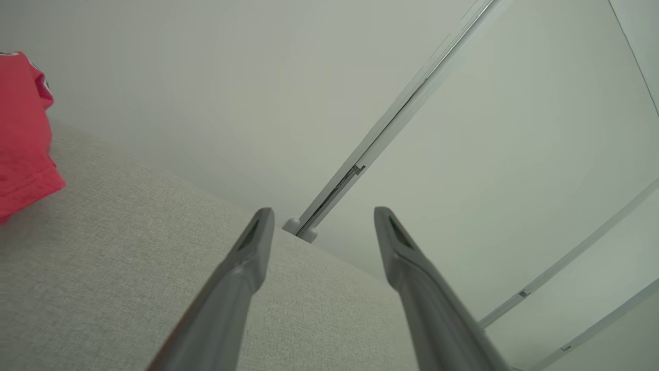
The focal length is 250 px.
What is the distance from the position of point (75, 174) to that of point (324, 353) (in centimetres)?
34.2

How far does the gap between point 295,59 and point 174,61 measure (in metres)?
0.27

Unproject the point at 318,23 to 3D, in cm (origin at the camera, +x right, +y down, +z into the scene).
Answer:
(-2.5, -39.6, 56.9)

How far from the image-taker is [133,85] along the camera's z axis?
570 mm

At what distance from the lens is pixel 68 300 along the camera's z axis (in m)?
0.18

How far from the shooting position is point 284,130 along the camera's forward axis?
0.67m

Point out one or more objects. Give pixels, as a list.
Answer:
- garment (23, 139)

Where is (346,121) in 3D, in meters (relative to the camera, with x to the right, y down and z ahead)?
(0.045, -0.205, 0.685)

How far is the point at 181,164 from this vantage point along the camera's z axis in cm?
67.7

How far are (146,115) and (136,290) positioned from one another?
1.836 feet

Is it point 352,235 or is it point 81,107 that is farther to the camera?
point 352,235

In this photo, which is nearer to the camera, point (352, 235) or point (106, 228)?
point (106, 228)

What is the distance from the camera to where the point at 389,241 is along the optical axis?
8.4 centimetres

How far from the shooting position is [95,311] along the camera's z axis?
18.2 cm

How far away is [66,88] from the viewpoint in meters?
0.55

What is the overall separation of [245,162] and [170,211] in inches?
15.84

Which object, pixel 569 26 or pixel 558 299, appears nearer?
pixel 569 26

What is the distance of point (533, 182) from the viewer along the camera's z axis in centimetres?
86.1
